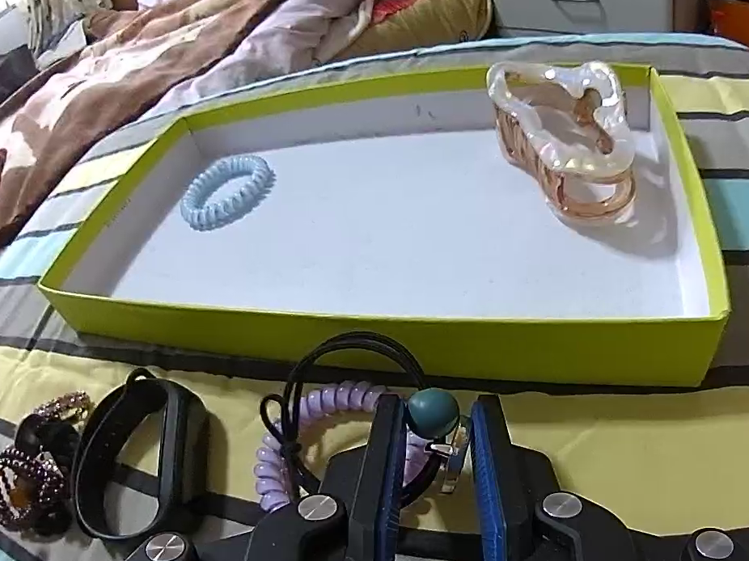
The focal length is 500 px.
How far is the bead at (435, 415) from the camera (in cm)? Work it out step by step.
Actual size ~ 1.2 cm
Opposite edges: (416, 393), (449, 431)
Size in the image = sqrt((449 - 416)**2 + (431 - 393)**2) = 50 px
Depth = focal length * actual size / size in the image = 500 * 1.2 / 50 = 12.0 cm
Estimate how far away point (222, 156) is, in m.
0.287
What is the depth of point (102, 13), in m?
1.797
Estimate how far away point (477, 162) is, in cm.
22.4
